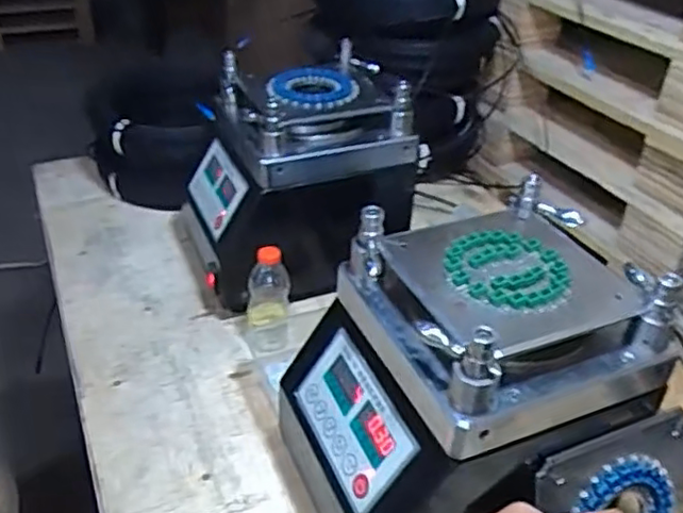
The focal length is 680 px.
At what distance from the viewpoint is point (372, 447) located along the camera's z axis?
57.8 cm

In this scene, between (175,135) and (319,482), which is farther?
(175,135)

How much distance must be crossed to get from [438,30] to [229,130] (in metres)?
0.404

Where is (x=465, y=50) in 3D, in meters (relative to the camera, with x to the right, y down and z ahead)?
(0.198, -0.329, 1.083)

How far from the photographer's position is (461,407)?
0.494m

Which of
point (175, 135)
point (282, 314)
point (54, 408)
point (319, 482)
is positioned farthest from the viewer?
point (54, 408)

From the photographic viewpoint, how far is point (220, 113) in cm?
97.8

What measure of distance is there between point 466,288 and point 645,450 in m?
0.224

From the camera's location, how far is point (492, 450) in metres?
0.513

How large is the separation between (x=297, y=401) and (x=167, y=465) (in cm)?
18.2

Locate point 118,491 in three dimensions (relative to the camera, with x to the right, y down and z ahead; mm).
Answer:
(-228, 240, 694)

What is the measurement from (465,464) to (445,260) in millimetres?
169

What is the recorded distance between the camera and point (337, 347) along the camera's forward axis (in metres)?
0.646

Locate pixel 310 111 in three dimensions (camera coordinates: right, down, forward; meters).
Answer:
(-0.040, -0.185, 0.863)

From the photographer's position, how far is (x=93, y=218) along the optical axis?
3.727 ft

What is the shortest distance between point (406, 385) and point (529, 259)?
15.8 centimetres

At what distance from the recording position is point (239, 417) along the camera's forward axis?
2.605ft

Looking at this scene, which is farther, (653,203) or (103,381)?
(653,203)

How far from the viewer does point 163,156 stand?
1.105 metres

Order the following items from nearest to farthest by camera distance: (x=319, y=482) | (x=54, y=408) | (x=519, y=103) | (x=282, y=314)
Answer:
1. (x=319, y=482)
2. (x=282, y=314)
3. (x=519, y=103)
4. (x=54, y=408)

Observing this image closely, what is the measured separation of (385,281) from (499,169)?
2.859 feet

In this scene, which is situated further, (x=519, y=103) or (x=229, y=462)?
(x=519, y=103)

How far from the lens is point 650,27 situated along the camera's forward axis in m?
0.983
